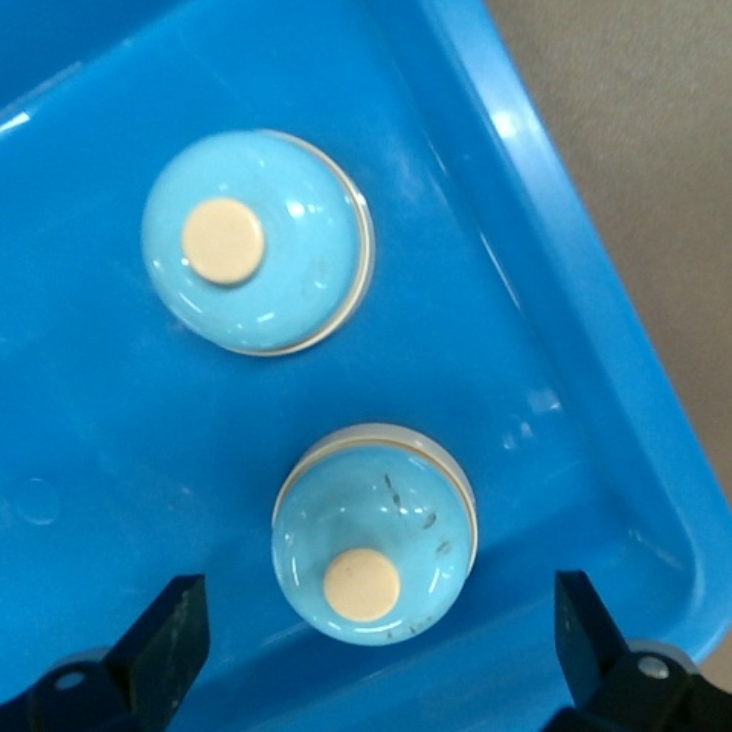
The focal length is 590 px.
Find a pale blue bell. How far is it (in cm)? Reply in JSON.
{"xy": [374, 531], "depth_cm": 15.7}
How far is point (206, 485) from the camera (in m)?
0.198
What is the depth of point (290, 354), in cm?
19.0
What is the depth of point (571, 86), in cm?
17.5
